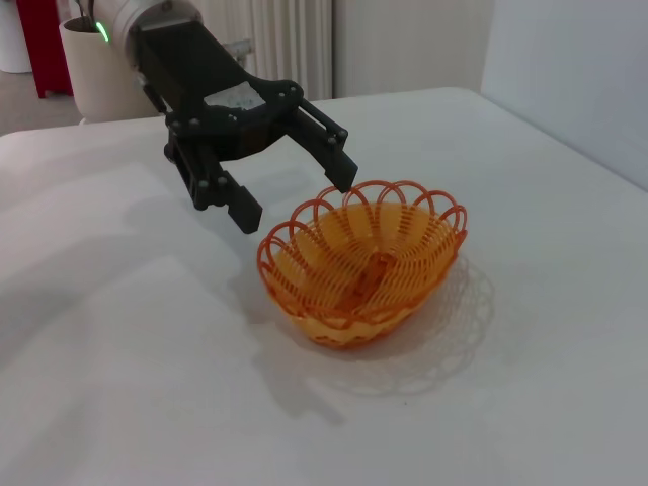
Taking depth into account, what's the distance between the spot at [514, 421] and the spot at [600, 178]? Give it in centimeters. 33.2 centimeters.
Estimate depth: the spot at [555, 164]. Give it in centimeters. 59.8 centimeters.
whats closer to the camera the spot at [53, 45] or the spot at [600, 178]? The spot at [600, 178].
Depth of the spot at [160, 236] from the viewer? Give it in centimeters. 48.3 centimeters.
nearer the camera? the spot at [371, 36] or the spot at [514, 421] The spot at [514, 421].
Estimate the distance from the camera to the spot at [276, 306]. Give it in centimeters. 40.5 centimeters.
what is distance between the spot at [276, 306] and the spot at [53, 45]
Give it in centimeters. 233.1 centimeters.
